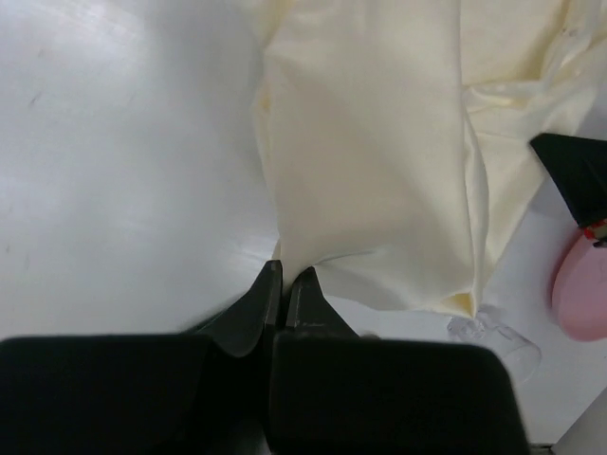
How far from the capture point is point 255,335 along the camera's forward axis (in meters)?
0.078

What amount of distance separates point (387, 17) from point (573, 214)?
19.4 centimetres

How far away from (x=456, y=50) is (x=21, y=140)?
0.261 metres

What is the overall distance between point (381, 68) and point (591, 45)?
7.45 inches

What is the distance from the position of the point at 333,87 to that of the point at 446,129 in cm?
7.2

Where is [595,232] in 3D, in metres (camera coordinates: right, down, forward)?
(0.197, 0.001, 0.249)

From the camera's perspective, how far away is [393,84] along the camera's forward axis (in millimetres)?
212

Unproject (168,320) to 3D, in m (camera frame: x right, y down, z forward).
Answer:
(-0.108, 0.072, 0.296)

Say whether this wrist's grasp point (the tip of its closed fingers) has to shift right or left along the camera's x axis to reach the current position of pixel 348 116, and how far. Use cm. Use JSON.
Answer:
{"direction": "right", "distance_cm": 3.1}

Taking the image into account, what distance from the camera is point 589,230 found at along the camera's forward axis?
252mm

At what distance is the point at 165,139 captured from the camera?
0.228 meters

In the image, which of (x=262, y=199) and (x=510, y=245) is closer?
(x=262, y=199)

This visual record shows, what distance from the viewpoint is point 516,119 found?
282 mm

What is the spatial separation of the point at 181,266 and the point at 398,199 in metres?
0.167

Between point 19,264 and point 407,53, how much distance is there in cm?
27.8

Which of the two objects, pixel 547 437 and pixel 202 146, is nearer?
pixel 202 146

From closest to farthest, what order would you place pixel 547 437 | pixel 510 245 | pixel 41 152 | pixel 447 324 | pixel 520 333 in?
1. pixel 41 152
2. pixel 510 245
3. pixel 447 324
4. pixel 520 333
5. pixel 547 437

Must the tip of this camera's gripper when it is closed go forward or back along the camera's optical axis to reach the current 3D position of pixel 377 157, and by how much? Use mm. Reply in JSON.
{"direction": "forward", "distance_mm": 57}

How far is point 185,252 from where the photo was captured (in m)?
0.274

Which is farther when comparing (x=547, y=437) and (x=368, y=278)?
(x=547, y=437)

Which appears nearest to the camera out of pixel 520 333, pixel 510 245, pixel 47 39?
pixel 47 39

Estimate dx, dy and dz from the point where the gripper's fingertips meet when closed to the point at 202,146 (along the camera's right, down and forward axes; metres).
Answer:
(-0.058, -0.071, 0.088)

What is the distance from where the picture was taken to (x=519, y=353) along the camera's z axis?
46.9 centimetres

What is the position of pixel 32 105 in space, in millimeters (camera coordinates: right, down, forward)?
(-152, -70, 206)

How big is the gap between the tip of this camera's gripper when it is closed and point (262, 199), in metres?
0.125

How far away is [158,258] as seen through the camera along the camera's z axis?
0.270 metres

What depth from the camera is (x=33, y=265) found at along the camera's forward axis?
246 millimetres
